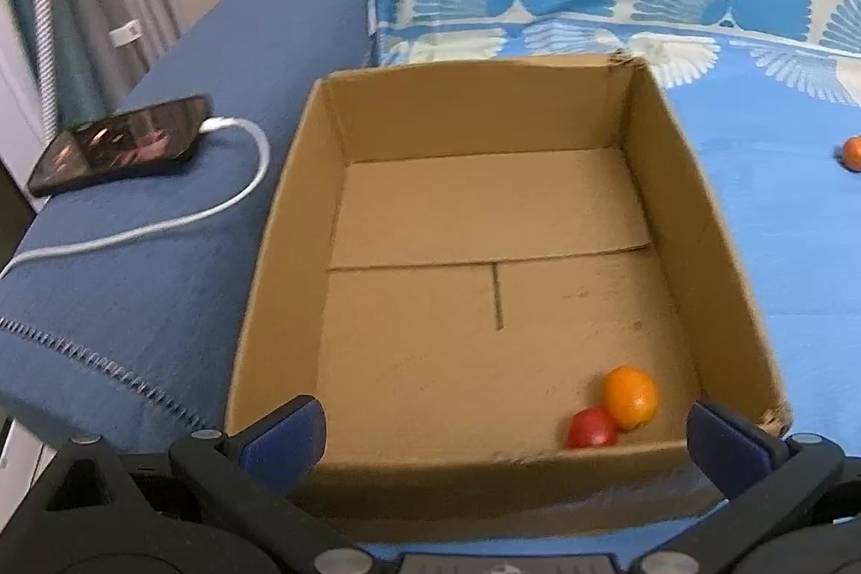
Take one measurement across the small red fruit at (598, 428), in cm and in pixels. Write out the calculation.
Real size ~ 3.0 cm
Edge pixels: (568, 428), (616, 428)
Size in pixels = 616 - 568 = 48 px
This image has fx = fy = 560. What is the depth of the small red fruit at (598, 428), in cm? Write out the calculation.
Distance from the camera = focal length * real size / size in pixels = 560 * 3.0 / 48 = 35.0 cm
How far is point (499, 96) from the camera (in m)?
0.477
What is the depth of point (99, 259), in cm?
28.1
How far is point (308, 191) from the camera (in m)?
0.402
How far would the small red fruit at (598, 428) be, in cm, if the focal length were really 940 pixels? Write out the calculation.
Distance from the camera = focal length * real size / size in pixels = 940 * 3.0 / 48 = 58.8 cm
